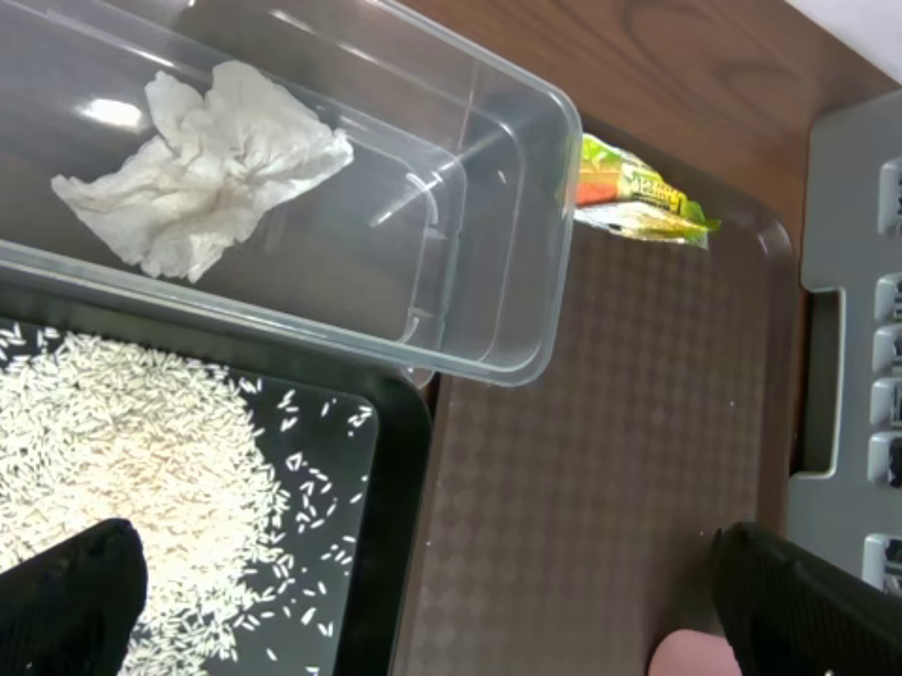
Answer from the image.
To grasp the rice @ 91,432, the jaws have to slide left.
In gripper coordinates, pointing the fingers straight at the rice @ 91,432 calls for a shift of 14.3cm left and 7.8cm down.
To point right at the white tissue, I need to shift 8.1cm left and 2.9cm up.
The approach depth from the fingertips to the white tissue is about 21.1cm.
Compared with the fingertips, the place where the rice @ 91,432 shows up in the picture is higher.
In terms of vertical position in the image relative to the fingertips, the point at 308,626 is further down.
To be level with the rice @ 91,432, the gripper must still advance 14.4cm.
